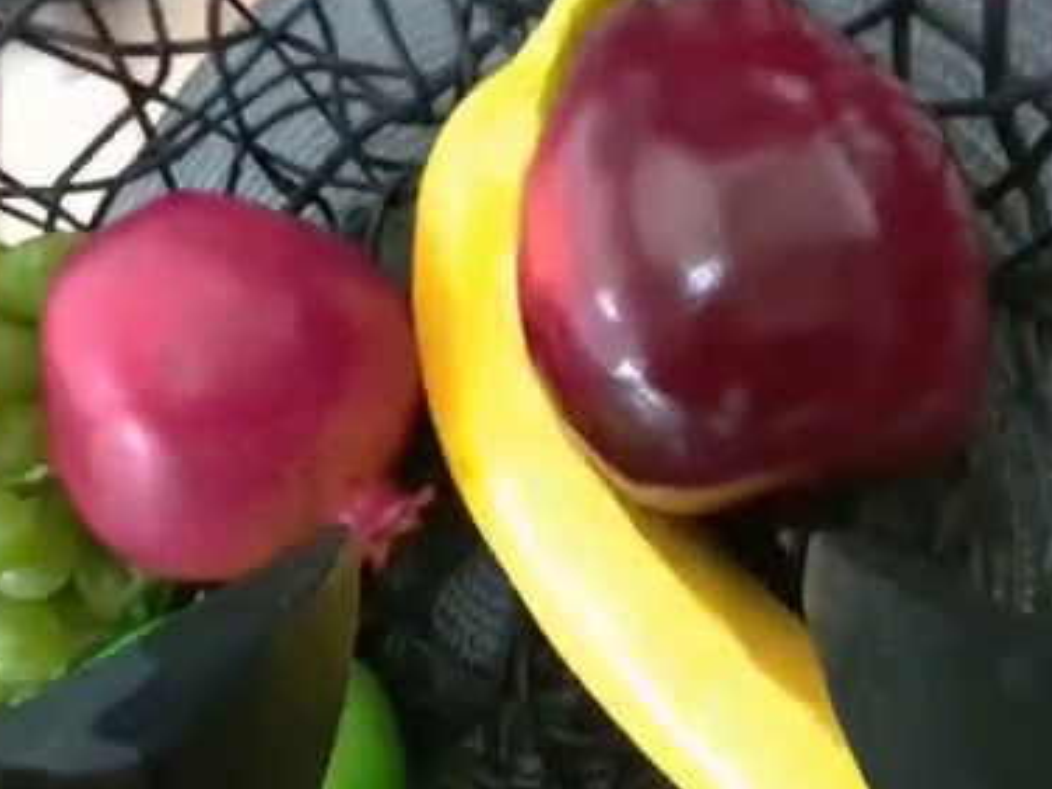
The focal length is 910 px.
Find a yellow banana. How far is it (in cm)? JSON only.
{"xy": [678, 639], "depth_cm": 15.1}
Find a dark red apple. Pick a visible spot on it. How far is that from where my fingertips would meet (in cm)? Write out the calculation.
Where the fingertips would meet: pixel (587, 567), depth ≈ 11.0 cm
Dark red apple: pixel (754, 272), depth ≈ 12.2 cm
Forward = object depth - fingertip depth = 12.2 - 11.0 = 1.2 cm
Right of the fingertips ≈ 2.4 cm
Down from the fingertips ≈ -3.7 cm
Total distance = √(forward² + right² + down²) = √(1.2² + 2.4² + (-3.7)²) = 4.6 cm
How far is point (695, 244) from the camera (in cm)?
12.5
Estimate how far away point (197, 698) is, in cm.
6.4
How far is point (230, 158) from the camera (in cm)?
24.1
